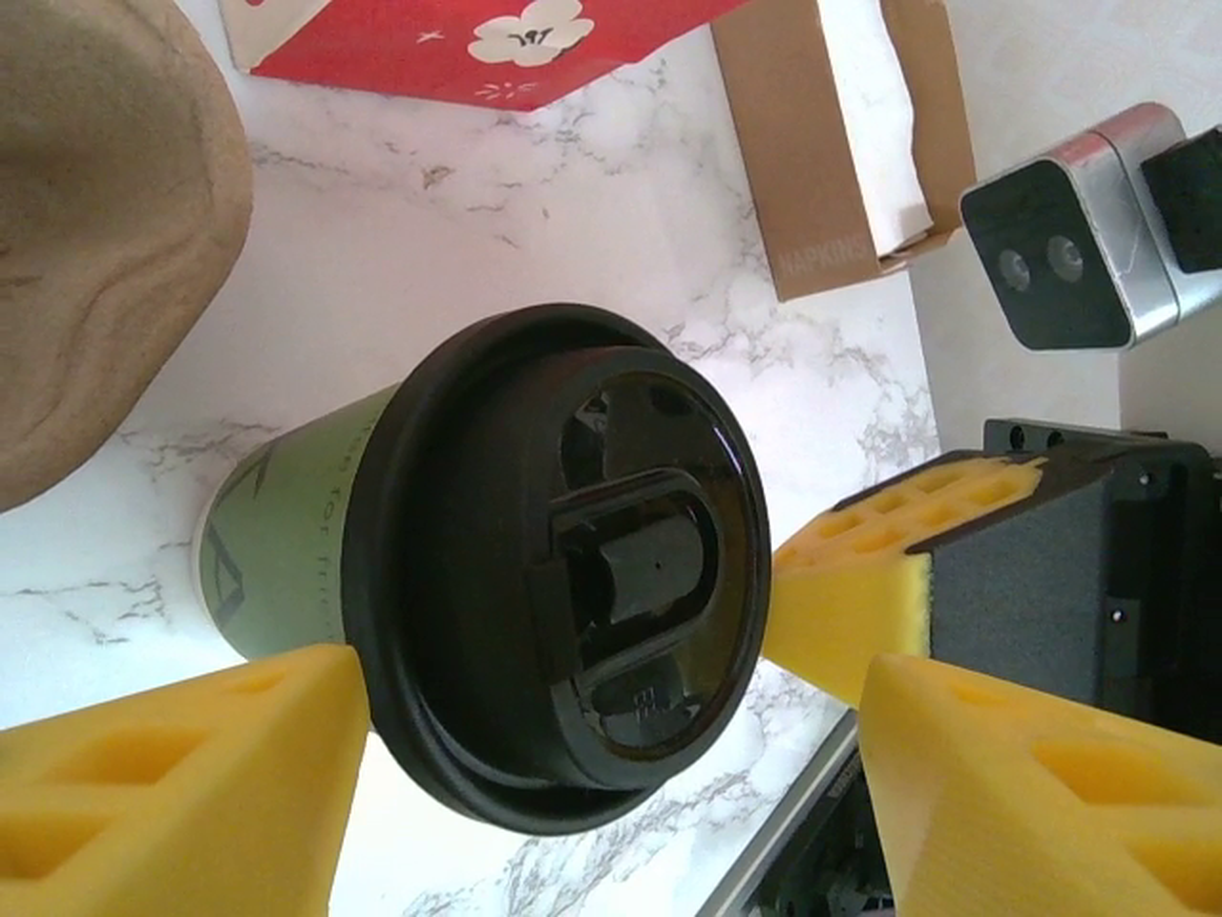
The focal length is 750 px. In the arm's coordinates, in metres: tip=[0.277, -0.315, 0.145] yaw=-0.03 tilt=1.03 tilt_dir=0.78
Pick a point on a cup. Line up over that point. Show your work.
Cup: at (554, 593)
Where the gripper would land: (576, 682)
Error right in the image: about -0.005 m
Error up in the image: about 0.012 m
Image right, in the arm's axes = (cos(yaw), sin(yaw)) = (cos(-0.03), sin(-0.03)) = (1.000, -0.030)
Image up, in the arm's axes = (-sin(yaw), cos(yaw)) = (0.030, 1.000)
Move = error right * image right + error up * image up = -0.005 * (1.000, -0.030) + 0.012 * (0.030, 1.000) = (-0.005, 0.012) m
New position = tip + move = (0.277, -0.315) + (-0.005, 0.012) = (0.272, -0.303) m
Length of the move = sqrt((-0.005)^2 + 0.012^2) = 0.013 m
Lined up before the move (within 0.02 m)? 0.013 < 0.02, so yes
